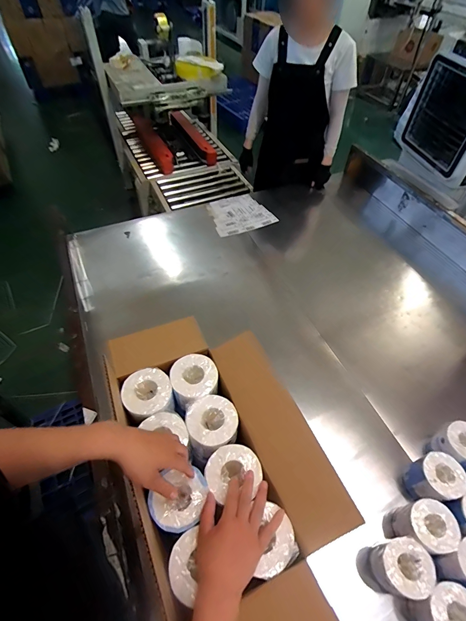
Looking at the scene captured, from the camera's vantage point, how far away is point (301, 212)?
1.888 metres

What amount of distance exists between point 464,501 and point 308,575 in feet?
1.593

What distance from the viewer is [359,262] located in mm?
1809

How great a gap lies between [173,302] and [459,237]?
1237 millimetres

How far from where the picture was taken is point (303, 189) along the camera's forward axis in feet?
5.818

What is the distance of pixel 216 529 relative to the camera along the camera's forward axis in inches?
18.90

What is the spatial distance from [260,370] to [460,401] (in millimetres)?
952

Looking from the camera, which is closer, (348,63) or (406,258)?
(348,63)

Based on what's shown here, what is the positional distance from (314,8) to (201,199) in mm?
1118

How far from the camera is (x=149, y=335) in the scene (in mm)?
751

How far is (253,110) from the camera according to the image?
1.698 meters

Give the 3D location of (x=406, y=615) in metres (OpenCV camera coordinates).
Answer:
(0.376, 0.660, 0.703)

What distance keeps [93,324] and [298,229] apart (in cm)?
131.0

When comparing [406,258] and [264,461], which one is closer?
[264,461]

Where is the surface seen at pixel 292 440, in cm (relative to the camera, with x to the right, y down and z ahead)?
(12.8, 27.9, 70.0)

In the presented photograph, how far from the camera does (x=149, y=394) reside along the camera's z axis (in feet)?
2.135

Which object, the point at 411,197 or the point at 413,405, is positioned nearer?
the point at 413,405

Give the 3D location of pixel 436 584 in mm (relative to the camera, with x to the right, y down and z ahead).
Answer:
(406, 546, 648)

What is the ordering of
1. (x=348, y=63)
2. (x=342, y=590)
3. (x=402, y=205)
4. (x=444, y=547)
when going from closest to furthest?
(x=444, y=547) < (x=342, y=590) < (x=348, y=63) < (x=402, y=205)

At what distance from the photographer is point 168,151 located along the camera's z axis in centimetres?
233.1

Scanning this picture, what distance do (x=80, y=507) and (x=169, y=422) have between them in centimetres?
29.6

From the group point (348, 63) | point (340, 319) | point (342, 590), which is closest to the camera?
point (342, 590)

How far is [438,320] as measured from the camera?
1.273 meters
